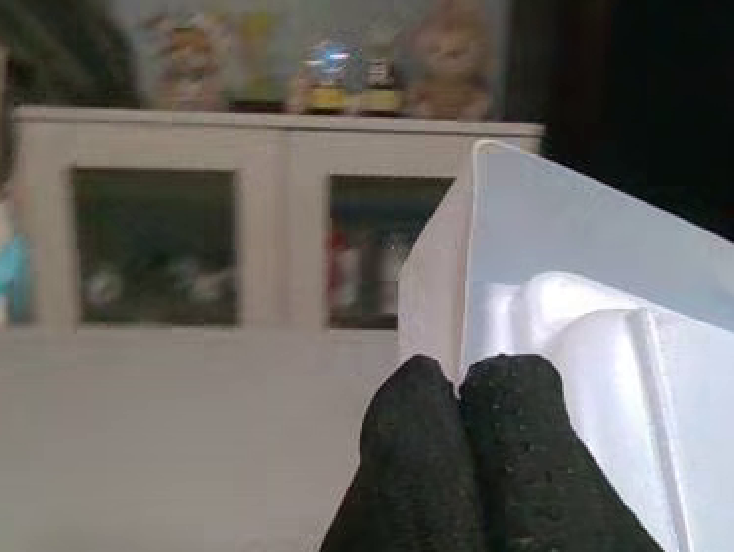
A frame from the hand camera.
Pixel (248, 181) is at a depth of 107.1 centimetres.
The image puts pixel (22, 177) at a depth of 104.8 centimetres.
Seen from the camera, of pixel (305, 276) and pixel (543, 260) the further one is pixel (305, 276).
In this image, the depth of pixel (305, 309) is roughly 111.0 centimetres.
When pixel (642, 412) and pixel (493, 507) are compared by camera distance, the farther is pixel (642, 412).
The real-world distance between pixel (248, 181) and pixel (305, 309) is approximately 18.8 centimetres.
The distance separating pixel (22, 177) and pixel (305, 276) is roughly 38.0 centimetres.
